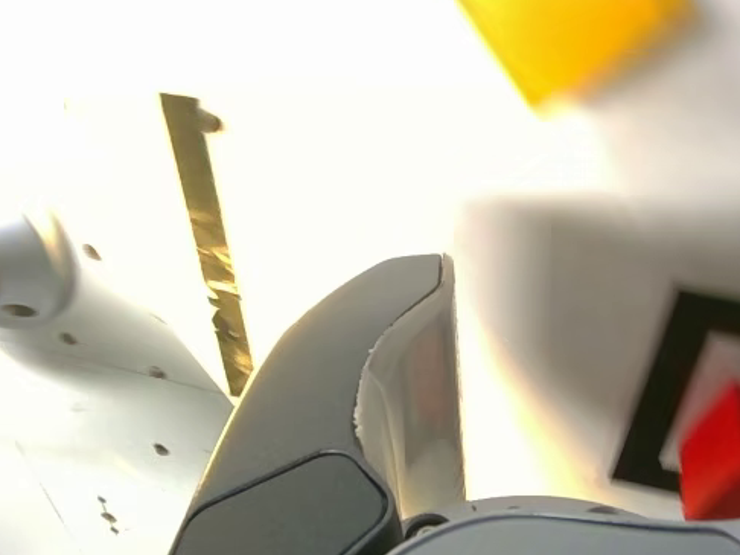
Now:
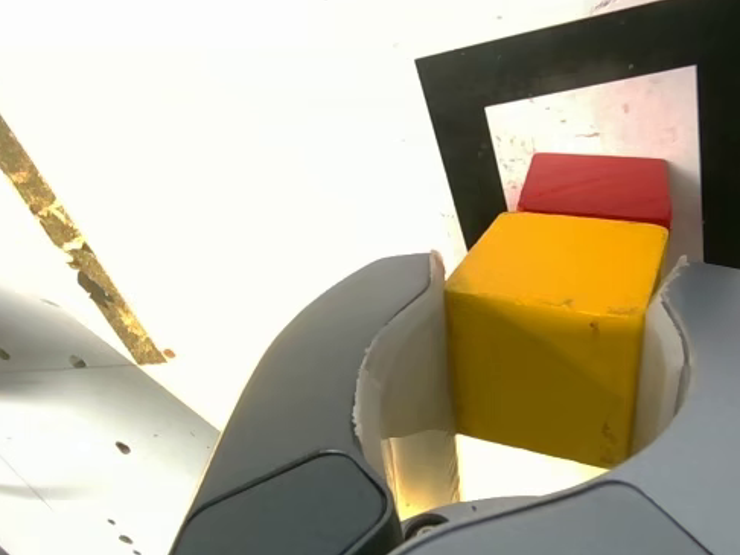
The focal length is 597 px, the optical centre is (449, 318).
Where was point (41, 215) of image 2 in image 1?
[203, 252]
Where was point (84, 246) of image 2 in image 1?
[234, 292]
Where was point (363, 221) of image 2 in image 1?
[547, 372]
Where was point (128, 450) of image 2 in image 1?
[166, 453]
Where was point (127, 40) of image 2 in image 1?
[403, 165]
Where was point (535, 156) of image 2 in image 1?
[735, 387]
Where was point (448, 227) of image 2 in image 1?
[622, 402]
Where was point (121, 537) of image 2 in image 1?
[104, 514]
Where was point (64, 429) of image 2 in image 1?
[100, 416]
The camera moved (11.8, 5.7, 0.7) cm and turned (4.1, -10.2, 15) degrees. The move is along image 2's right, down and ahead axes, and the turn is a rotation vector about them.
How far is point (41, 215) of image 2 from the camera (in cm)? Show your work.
In image 1: (203, 252)
Lens distortion: small
Corrected for the turn = (203, 252) rotated by (-4.1, 10.2, -15) degrees = (317, 346)
Parallax in x = 317 - 41 = 276 px
Pixels from centre = 317 - 449 = -132 px
Depth = (focal length * move right - pixels from centre * move ahead) / parallax = (597 * 11.8 - (-132) * 0.7) / 276 = (7044.6 - (-92.4)) / 276 = 7137 / 276 = 25.9 cm
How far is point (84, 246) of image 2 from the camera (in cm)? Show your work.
In image 1: (234, 292)
Lens distortion: small
Corrected for the turn = (234, 292) rotated by (-4.1, 10.2, -15) degrees = (353, 375)
Parallax in x = 353 - 84 = 269 px
Pixels from centre = 353 - 449 = -96 px
Depth = (focal length * move right - pixels from centre * move ahead) / parallax = (597 * 11.8 - (-96) * 0.7) / 269 = (7044.6 - (-67.2)) / 269 = 7111.8 / 269 = 26.4 cm
